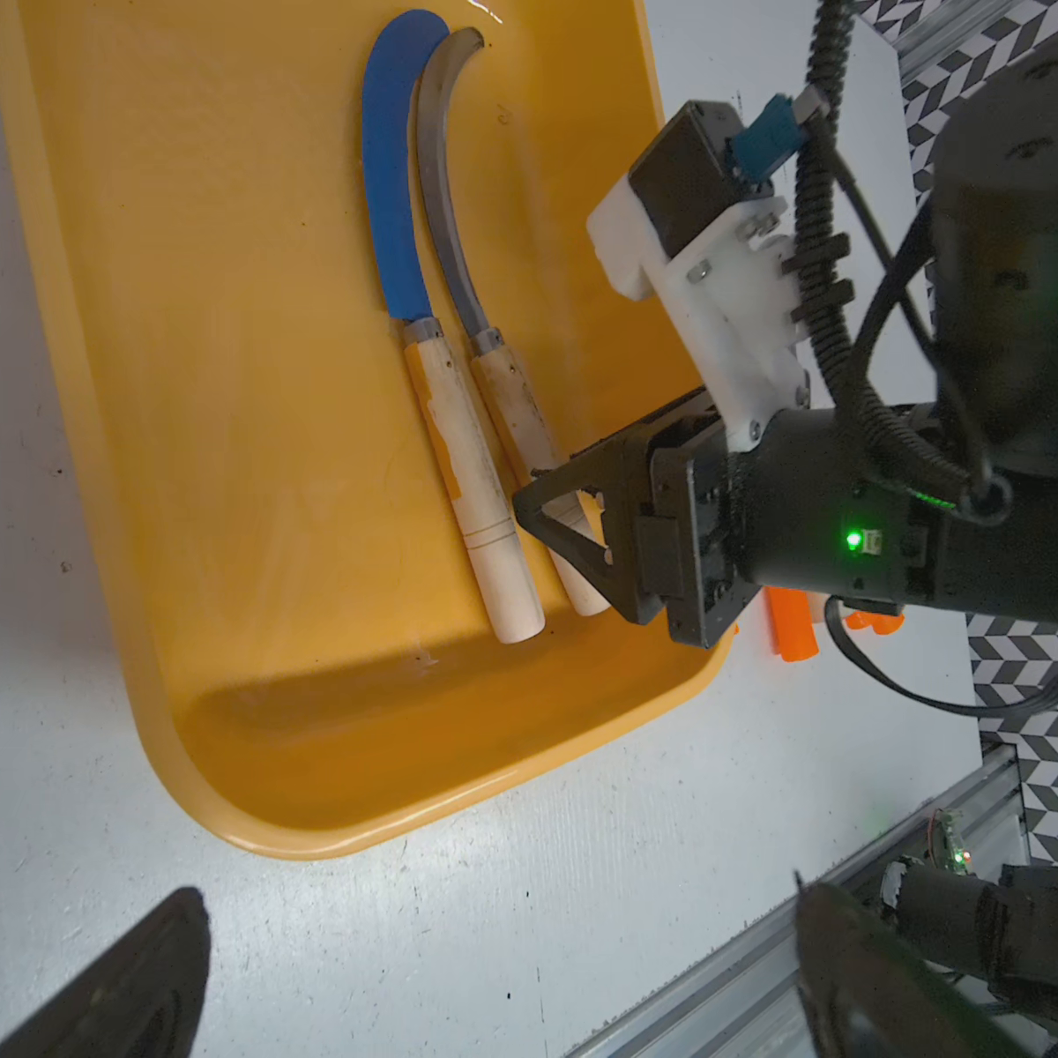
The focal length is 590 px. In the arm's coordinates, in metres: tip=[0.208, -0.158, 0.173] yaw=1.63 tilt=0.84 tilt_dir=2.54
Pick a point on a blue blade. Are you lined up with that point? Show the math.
Blue blade: at (401, 41)
Going straight down, the gripper lands at: (227, 758)
Offset right in the picture: about 0.052 m
Offset up in the picture: about 0.291 m
Picture right, in the arm's axes = (cos(yaw), sin(yaw)) = (cos(1.63), sin(1.63)) = (-0.059, 0.998)
Picture up, in the arm's axes = (-sin(yaw), cos(yaw)) = (-0.998, -0.059)
Move = offset right * picture right + offset up * picture up = 0.052 * (-0.059, 0.998) + 0.291 * (-0.998, -0.059) = (-0.293, 0.035) m
New position = tip + move = (0.208, -0.158) + (-0.293, 0.035) = (-0.085, -0.123) m
Length of the move = sqrt((-0.293)^2 + 0.035^2) = 0.295 m
Lined up (within 0.02 m)? 0.295 >= 0.02, so no
